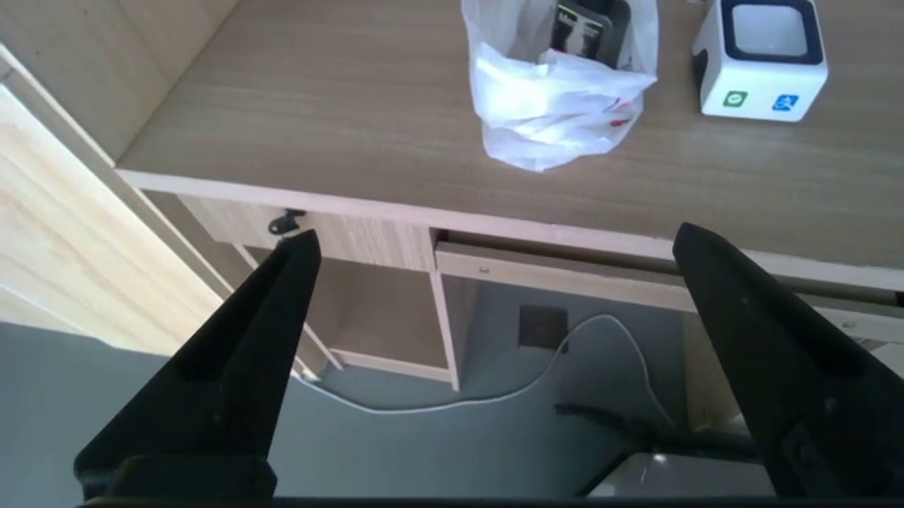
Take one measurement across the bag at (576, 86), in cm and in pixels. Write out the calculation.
Actual span ≈ 14.5 cm
Edges: (471, 86), (650, 86)
Span in pixels = 650 − 471 = 179 px
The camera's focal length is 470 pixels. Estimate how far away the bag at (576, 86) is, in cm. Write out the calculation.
Depth = focal length × actual span ÷ span in pixels = 470 × 14.5 ÷ 179 = 38.1 cm
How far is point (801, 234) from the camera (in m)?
0.356
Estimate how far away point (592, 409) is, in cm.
90.8
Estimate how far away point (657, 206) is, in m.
0.379
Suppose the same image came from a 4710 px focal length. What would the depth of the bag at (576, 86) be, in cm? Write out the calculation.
Depth = focal length × actual span ÷ span in pixels = 4710 × 14.5 ÷ 179 = 381.5 cm
